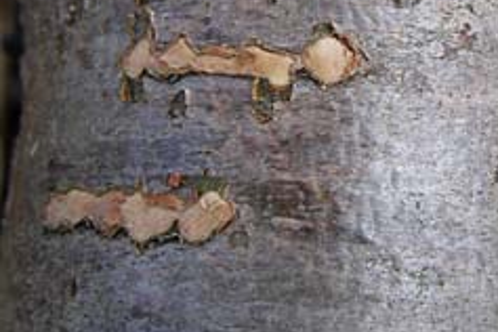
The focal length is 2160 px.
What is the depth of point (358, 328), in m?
0.302
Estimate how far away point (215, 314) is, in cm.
30.5
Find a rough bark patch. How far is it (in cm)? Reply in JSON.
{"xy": [246, 59], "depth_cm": 31.3}
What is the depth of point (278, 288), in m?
0.304
